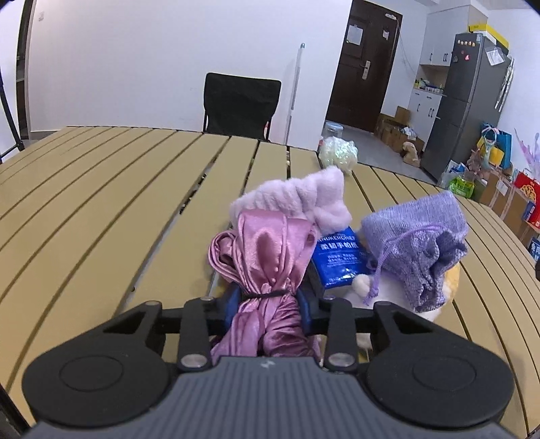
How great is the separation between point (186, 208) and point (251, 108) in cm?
99.0

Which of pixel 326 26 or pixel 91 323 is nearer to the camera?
pixel 91 323

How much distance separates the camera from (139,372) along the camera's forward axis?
0.049 meters

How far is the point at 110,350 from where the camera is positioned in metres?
0.054

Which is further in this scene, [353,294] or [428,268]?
[353,294]

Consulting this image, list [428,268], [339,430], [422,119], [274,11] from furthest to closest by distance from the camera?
[422,119], [274,11], [428,268], [339,430]

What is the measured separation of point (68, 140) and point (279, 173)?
470mm

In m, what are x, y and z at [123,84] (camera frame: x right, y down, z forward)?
(-1.092, -1.054, 1.424)

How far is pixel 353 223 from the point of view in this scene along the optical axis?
297 mm

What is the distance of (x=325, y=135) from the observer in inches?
66.14

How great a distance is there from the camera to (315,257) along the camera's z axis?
0.193 m

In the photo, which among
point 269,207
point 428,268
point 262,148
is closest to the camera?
point 428,268

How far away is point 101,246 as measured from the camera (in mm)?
192

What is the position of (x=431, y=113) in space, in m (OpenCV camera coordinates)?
(2.225, -1.547, 2.674)

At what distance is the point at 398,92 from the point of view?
3249mm

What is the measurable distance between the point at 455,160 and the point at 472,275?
2.532m

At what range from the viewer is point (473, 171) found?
1.853 metres

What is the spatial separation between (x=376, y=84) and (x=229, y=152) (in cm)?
391.9

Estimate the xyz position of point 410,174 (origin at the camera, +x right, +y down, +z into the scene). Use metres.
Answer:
(1.517, -0.560, 2.368)

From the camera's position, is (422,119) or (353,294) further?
(422,119)

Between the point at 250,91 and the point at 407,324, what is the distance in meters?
1.189

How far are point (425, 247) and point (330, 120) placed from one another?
13.058 ft

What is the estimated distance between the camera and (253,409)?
42 millimetres
